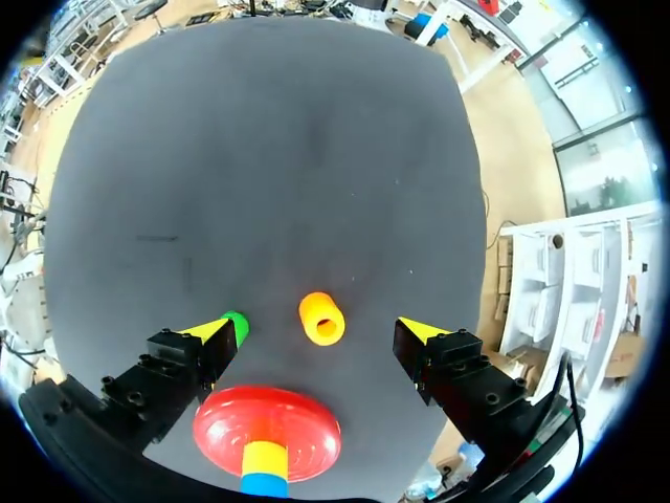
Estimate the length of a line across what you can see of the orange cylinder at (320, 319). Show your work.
True size ≈ 2.8 cm
Opposite edges: (304, 329), (339, 308)
Size in pixels = √((339 − 304)² + (329 − 308)²) = 41 px
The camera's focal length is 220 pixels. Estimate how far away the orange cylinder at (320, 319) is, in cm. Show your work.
Depth = focal length × true size / size in pixels = 220 × 2.8 / 41 = 15.0 cm
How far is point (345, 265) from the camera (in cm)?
19.5
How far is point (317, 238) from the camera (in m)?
0.193
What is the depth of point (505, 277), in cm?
107.2
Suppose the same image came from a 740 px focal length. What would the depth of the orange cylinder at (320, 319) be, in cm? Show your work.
Depth = focal length × true size / size in pixels = 740 × 2.8 / 41 = 50.5 cm
